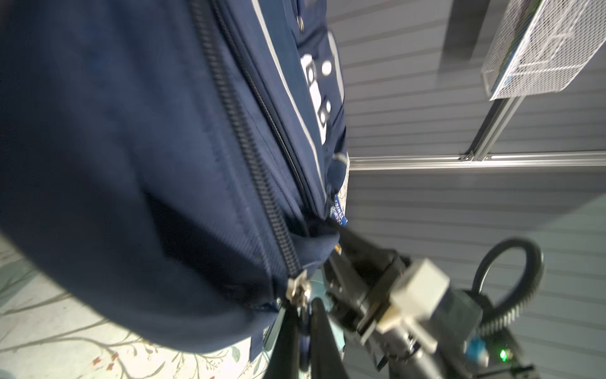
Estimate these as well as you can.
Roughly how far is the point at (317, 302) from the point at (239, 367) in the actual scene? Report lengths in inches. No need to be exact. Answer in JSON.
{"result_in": 9}
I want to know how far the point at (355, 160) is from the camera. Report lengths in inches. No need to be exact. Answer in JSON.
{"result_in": 36}
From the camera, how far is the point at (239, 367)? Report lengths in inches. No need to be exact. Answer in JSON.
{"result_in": 10}
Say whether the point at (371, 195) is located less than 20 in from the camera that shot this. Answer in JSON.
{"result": false}
